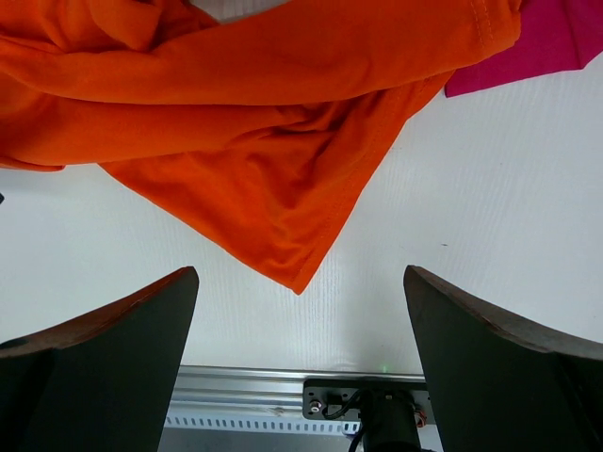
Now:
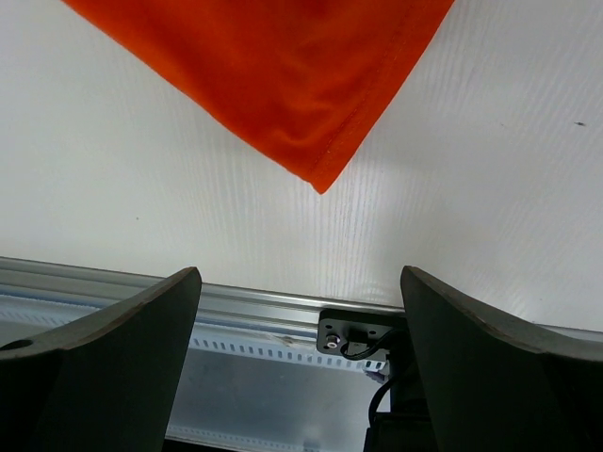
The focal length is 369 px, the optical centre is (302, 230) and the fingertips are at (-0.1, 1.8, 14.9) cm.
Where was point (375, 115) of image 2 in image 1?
[329, 244]
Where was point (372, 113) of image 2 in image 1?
[327, 244]
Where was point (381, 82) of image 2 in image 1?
[329, 229]
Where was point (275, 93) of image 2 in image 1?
[267, 239]
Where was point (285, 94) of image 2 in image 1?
[273, 240]
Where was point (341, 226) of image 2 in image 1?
[314, 314]
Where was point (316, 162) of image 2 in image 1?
[294, 276]
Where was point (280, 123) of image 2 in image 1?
[271, 255]
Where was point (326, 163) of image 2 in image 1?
[301, 276]
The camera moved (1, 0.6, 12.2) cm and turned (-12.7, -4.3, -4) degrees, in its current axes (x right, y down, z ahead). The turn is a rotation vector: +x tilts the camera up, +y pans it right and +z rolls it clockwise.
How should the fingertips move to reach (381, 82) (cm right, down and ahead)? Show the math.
Match in image 1: (329, 229)
Lens distortion: small
Without the rotation = (329, 229) rotated by (12.7, 4.3, 4) degrees = (361, 148)
Disparity in y = 148 - 82 = 66 px
Pixels from centre = 148 - 230 = -82 px
Depth = (focal length · move down - pixels from centre · move ahead) / disparity = (369 · 0.6 - (-82) · 12.2) / 66 = (221.4 - (-1000.4)) / 66 = 1221.8 / 66 = 18.5 cm
Right of the camera = (x - centre x) · depth / focal length = (381 - 302) · 18.5 / 369 = 4.0 cm
Down from the camera = (y - centre y) · depth / focal length = (82 - 230) · 18.5 / 369 = -7.4 cm
From the fingertips = (right, down, depth) - fingertips = (4.0, -7.4, 18.5) - (-0.1, 1.8, 14.9) = (4.1, -9.2, 3.6) cm
Is that point where the fingertips would close? no
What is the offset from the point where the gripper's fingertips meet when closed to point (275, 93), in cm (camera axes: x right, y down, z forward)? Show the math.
Match in image 1: (267, 239)
Lens distortion: small
Without the rotation = (267, 239) rotated by (12.7, 4.3, 4) degrees = (297, 155)
Disparity in y = 155 - 93 = 62 px
Pixels from centre = 155 - 230 = -75 px
Depth = (focal length · move down - pixels from centre · move ahead) / disparity = (369 · 0.6 - (-75) · 12.2) / 62 = (221.4 - (-915)) / 62 = 1136.4 / 62 = 18.3 cm
Right of the camera = (x - centre x) · depth / focal length = (275 - 302) · 18.3 / 369 = -1.3 cm
Down from the camera = (y - centre y) · depth / focal length = (93 - 230) · 18.3 / 369 = -6.8 cm
From the fingertips = (right, down, depth) - fingertips = (-1.3, -6.8, 18.3) - (-0.1, 1.8, 14.9) = (-1.2, -8.6, 3.4) cm
Is that point where the fingertips would close? no
